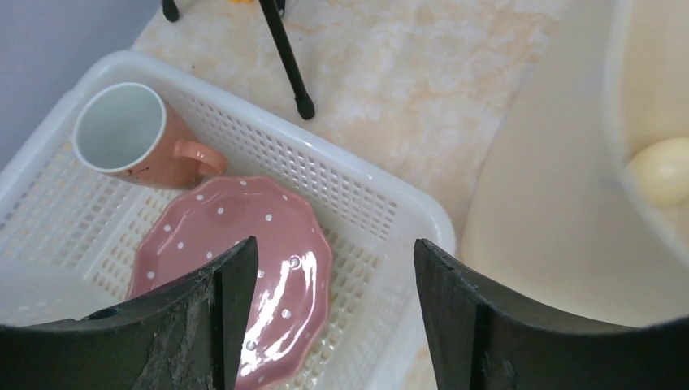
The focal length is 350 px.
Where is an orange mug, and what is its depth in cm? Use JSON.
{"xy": [135, 142], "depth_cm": 32.0}
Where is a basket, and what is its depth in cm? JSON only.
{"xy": [77, 217], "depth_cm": 35.1}
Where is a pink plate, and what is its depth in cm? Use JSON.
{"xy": [237, 207], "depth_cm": 33.3}
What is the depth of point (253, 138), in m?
0.300
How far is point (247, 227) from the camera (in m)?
0.326
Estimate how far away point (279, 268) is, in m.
0.307
